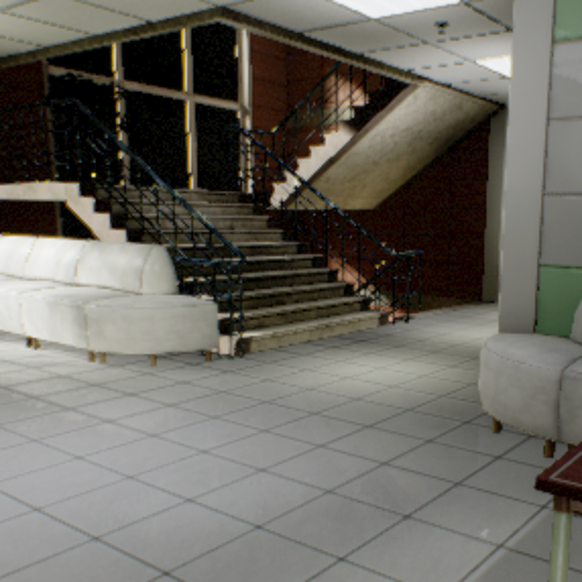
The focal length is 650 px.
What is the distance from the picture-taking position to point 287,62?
14125 mm

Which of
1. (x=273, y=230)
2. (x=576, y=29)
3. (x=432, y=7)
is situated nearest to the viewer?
(x=576, y=29)

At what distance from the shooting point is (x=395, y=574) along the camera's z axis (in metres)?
2.52

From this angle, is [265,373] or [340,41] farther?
[340,41]

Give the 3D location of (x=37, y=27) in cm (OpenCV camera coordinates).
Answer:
(-251, -268, 773)

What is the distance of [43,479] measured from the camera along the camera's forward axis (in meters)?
3.76

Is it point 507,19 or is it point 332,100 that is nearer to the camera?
point 507,19

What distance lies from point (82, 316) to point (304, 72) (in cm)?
886

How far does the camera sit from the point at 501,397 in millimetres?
3923

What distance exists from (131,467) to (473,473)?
6.43 feet

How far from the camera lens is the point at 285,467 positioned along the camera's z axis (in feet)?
12.3

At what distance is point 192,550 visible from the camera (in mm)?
2845

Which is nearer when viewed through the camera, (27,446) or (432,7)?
(27,446)

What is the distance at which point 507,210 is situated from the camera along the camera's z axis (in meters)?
4.61

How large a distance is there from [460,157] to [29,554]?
1010 centimetres

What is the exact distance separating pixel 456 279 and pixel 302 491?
8.90 meters

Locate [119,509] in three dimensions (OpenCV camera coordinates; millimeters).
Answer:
(-813, 1088, 3308)

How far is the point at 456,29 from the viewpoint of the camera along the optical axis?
6.67 meters

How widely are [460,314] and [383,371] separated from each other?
4.00 meters

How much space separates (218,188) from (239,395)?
8491mm

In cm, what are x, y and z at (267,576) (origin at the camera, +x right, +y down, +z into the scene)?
(-8, 116, 258)

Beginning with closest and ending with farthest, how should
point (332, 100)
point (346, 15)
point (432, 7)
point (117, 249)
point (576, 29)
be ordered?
point (576, 29) → point (432, 7) → point (346, 15) → point (117, 249) → point (332, 100)

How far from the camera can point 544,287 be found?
176 inches
